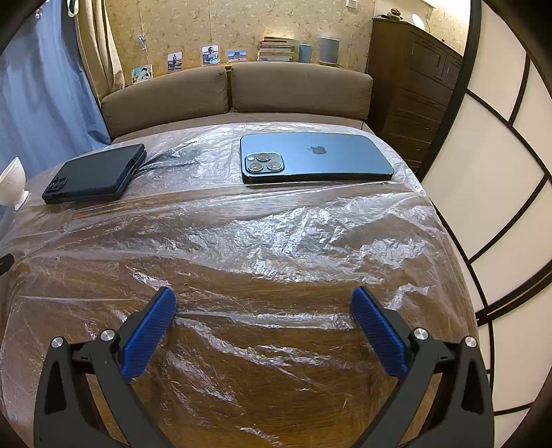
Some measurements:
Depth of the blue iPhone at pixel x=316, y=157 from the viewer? 17 centimetres
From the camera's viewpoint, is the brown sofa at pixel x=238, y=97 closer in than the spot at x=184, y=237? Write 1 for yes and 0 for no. 0
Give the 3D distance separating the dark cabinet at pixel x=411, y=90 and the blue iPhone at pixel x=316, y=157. 141 centimetres
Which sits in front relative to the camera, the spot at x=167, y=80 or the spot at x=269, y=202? the spot at x=269, y=202
